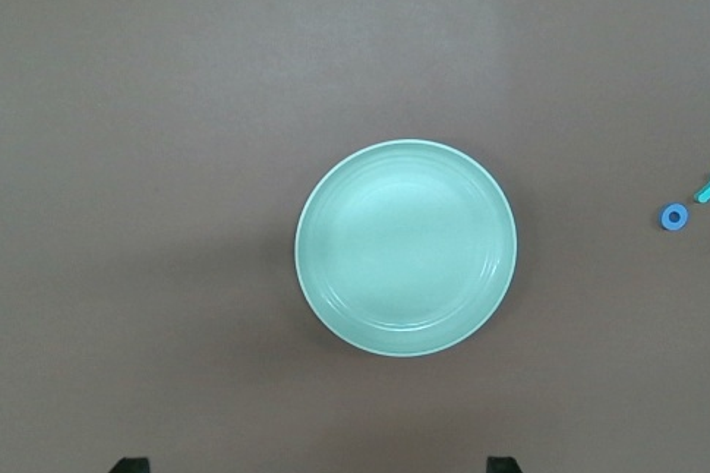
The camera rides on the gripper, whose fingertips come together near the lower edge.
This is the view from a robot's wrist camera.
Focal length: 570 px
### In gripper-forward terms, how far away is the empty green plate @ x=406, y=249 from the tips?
36.7 cm from the fingertips.

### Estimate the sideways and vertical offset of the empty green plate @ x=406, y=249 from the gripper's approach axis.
Move the gripper 5.6 cm to the right and 3.5 cm up.

